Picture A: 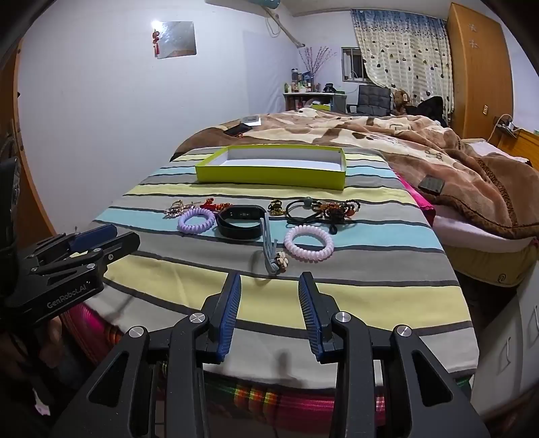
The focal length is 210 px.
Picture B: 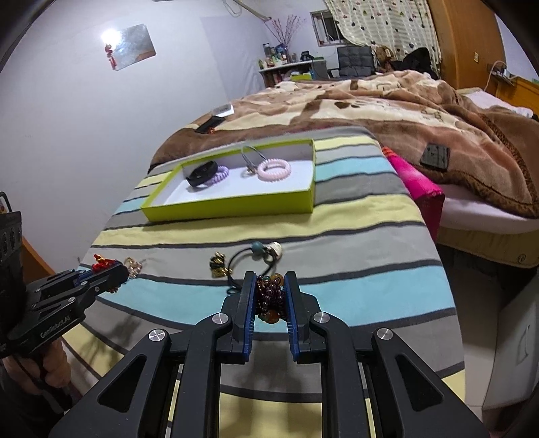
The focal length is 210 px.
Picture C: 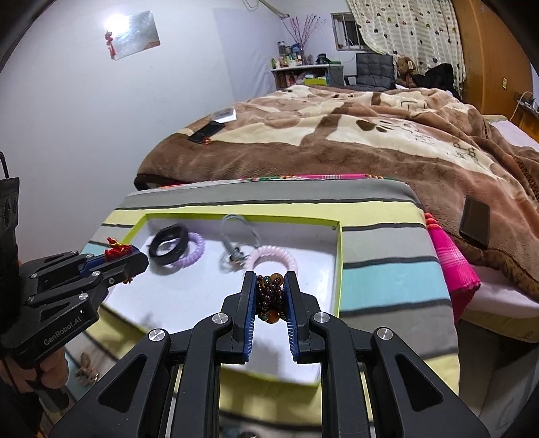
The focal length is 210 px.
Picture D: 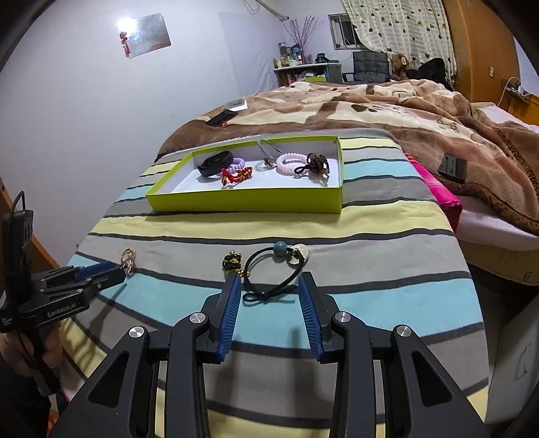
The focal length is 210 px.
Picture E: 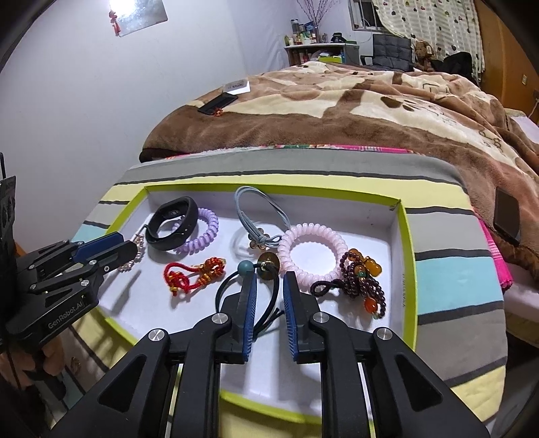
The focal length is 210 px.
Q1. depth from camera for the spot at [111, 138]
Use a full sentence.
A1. From the lens, the spot at [111, 138] is about 0.987 meters away.

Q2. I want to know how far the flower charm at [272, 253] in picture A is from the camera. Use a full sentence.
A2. The range from the camera to the flower charm at [272, 253] in picture A is 0.210 meters.

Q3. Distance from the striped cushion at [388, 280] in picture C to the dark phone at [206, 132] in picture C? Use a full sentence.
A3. A string stretched from the dark phone at [206, 132] in picture C to the striped cushion at [388, 280] in picture C would measure 0.836 meters.

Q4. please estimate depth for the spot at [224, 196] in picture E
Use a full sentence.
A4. The estimated depth of the spot at [224, 196] in picture E from the camera is 0.193 meters.

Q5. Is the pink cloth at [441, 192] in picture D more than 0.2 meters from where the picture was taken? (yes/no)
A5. yes

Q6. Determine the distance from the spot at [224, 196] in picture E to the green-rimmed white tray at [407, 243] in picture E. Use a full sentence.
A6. The estimated distance from the green-rimmed white tray at [407, 243] in picture E to the spot at [224, 196] in picture E is 0.159 meters.

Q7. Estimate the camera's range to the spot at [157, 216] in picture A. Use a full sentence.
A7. From the lens, the spot at [157, 216] in picture A is about 0.297 meters away.

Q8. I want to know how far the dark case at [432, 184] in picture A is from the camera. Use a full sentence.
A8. The range from the camera to the dark case at [432, 184] in picture A is 0.482 meters.

